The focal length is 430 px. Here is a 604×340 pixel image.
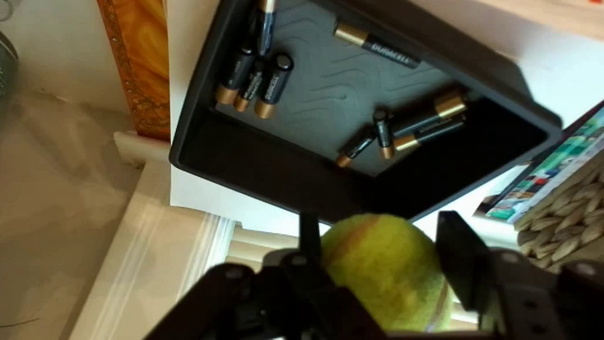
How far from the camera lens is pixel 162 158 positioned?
1.535 feet

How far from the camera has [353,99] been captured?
0.27 meters

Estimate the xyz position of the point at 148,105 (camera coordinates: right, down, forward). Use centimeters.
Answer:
(-15.0, -6.3, 42.0)

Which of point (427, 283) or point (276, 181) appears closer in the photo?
point (427, 283)

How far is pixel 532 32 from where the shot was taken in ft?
0.72

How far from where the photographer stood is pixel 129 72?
387 millimetres

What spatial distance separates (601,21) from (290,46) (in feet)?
0.53

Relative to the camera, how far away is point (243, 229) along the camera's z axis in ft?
1.55

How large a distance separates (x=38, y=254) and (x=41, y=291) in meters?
0.04

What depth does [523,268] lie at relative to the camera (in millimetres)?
120

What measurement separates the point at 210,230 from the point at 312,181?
17.0 cm

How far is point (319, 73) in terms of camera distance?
0.854ft

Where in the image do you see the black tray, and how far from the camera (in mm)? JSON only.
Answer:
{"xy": [254, 180], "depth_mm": 307}

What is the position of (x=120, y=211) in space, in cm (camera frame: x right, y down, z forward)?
(-19.5, 4.4, 45.9)

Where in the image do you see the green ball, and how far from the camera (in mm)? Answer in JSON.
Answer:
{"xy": [388, 271], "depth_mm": 144}

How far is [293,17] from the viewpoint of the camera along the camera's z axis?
231 millimetres

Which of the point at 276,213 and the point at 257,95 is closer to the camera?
the point at 257,95

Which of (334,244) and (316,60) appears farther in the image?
(316,60)

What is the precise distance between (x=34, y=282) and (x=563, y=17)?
1.552 ft
